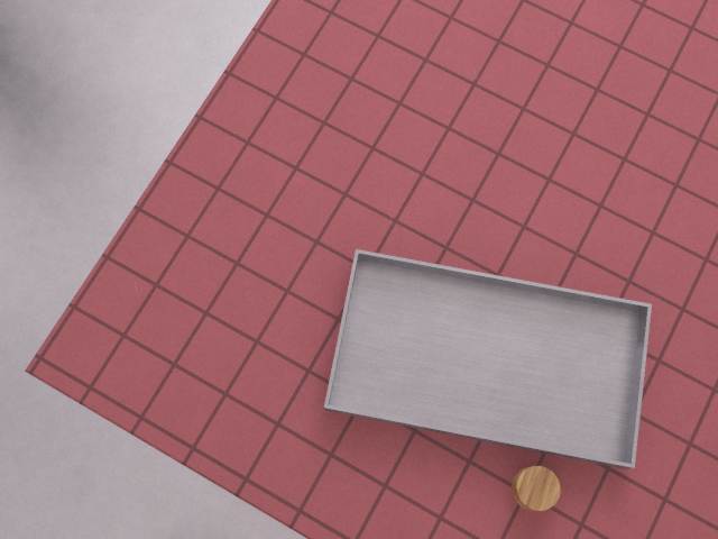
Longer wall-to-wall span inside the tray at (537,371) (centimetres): 23.8
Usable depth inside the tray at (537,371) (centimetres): 1.9
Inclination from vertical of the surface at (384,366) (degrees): 90
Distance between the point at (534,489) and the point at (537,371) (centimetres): 9.6
